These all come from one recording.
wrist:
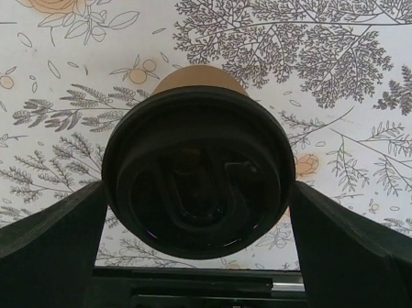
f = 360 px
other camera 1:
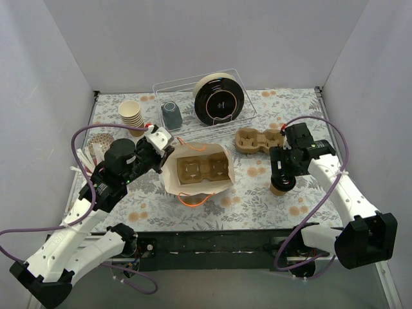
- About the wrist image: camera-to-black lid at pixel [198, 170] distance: 15.0 centimetres
